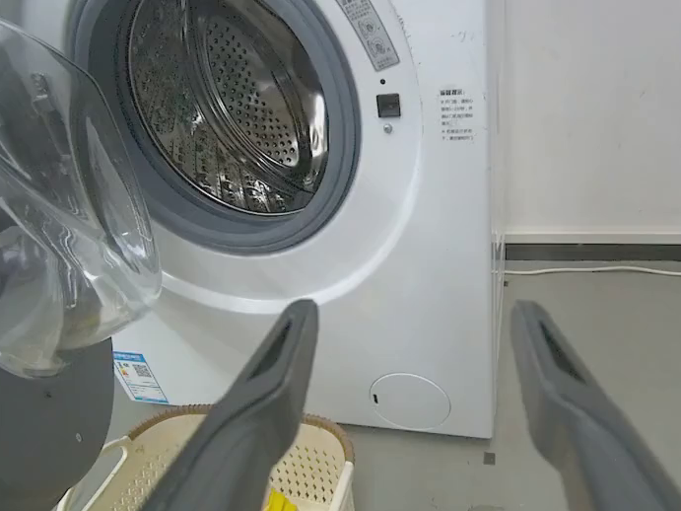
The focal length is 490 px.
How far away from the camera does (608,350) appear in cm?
76.2

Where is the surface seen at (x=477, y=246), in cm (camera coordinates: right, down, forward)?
(14.1, -1.0, 48.8)

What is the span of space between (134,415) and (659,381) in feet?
2.816

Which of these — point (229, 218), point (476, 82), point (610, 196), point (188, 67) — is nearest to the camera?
point (476, 82)

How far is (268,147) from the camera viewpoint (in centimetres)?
92.7

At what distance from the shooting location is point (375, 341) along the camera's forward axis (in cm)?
59.7

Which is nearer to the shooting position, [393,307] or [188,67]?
[393,307]

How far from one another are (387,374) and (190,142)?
0.440m

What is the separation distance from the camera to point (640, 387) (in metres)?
0.682

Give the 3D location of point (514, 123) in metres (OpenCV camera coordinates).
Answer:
(0.335, -0.254, 0.910)

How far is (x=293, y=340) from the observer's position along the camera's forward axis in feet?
0.315

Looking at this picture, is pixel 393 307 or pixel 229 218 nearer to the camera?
pixel 393 307

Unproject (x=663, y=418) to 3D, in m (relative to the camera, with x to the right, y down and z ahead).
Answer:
(0.464, 0.234, 0.627)

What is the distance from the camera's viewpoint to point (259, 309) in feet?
2.095

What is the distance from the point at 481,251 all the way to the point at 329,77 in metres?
0.225

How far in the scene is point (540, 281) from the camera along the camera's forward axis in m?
0.972

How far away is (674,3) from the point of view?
0.737 metres

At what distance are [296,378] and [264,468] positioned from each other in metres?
0.017

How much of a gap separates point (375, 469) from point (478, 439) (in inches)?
6.04

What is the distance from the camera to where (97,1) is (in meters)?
0.520

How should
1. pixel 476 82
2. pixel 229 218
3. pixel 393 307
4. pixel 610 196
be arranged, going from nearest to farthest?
pixel 476 82
pixel 393 307
pixel 229 218
pixel 610 196

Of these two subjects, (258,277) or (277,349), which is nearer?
(277,349)

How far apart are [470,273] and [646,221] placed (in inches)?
25.02
